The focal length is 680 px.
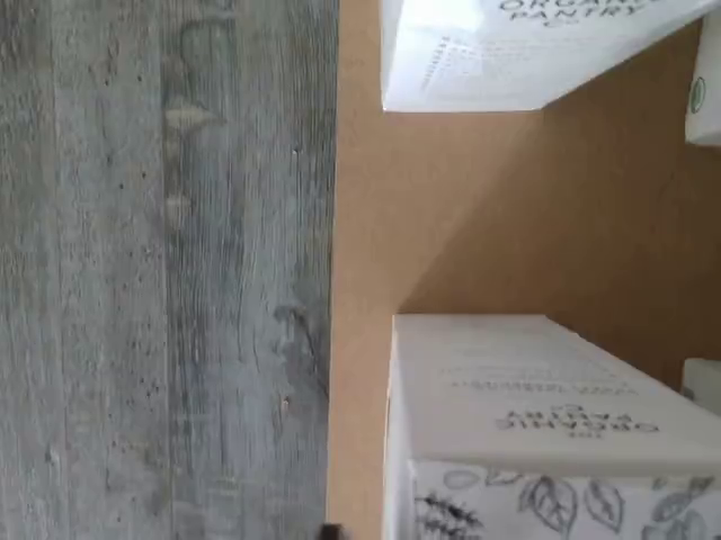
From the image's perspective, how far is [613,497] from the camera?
0.107 m

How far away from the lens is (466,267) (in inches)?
11.46

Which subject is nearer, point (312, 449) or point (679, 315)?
point (679, 315)

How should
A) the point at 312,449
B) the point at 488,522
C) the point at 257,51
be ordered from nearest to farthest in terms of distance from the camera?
the point at 488,522 → the point at 257,51 → the point at 312,449

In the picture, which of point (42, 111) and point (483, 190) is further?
point (42, 111)

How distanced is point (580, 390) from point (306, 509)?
0.845 ft

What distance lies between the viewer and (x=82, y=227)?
357 millimetres

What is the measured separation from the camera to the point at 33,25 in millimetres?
345

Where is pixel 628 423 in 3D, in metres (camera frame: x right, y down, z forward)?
(0.050, 0.027, 0.132)

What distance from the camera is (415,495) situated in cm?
11.2

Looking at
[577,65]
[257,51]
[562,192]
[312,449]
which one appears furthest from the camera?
[312,449]

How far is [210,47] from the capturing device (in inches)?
13.75

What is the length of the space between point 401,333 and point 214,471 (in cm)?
18.7

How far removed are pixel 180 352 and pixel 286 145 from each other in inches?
4.90

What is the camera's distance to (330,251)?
36.2 centimetres

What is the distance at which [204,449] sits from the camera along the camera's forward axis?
1.224 ft

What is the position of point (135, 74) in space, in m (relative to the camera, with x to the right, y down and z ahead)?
(-0.120, -0.106, 0.349)

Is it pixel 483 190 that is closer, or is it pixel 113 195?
pixel 483 190

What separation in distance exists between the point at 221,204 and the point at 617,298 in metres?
0.202

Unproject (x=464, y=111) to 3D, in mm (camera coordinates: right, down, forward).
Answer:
(39, -71, 284)

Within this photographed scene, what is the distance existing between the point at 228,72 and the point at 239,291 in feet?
0.373

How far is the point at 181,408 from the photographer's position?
37.0cm

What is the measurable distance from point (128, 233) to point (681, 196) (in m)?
0.266
